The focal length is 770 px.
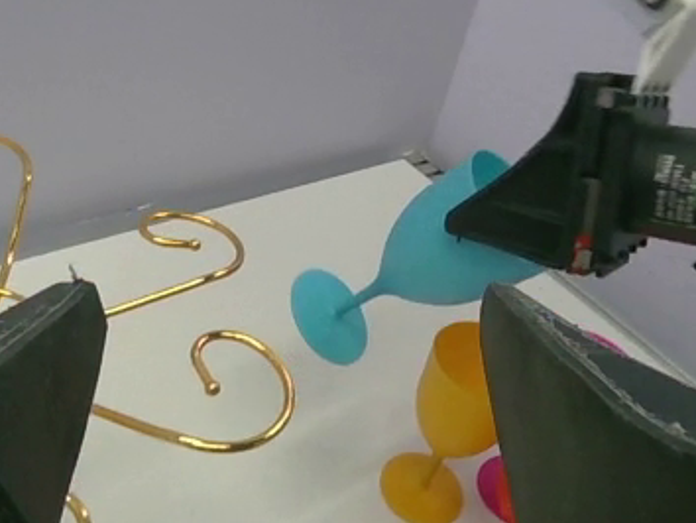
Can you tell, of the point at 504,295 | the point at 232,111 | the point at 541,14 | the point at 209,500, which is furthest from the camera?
the point at 541,14

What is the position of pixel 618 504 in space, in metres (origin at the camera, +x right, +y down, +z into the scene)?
(0.028, 0.025, 0.083)

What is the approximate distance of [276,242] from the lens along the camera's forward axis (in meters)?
0.900

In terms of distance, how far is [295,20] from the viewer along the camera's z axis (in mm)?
858

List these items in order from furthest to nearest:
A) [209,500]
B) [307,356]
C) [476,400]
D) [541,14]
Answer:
[541,14], [307,356], [209,500], [476,400]

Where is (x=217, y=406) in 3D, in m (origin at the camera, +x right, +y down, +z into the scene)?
(-0.119, 0.130, 0.706)

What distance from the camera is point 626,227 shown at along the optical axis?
1.203 feet

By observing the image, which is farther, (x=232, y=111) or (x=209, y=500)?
(x=232, y=111)

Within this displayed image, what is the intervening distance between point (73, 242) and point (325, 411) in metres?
0.339

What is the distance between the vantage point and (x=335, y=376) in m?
0.763

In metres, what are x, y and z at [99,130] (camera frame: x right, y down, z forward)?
(-0.261, -0.137, 0.789)

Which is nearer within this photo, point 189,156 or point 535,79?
point 189,156

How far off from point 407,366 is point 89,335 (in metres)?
0.675

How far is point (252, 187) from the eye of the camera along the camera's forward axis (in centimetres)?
100.0

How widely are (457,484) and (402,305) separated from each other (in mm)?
225

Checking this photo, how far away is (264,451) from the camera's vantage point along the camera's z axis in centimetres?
68.1

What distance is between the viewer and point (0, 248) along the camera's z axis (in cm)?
80.0

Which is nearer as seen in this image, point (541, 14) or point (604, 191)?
point (604, 191)

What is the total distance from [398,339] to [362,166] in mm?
371

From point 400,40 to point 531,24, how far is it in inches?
6.77

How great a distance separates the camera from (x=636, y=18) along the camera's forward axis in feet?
1.173

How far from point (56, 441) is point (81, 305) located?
0.077 feet

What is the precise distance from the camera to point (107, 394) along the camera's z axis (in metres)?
0.688
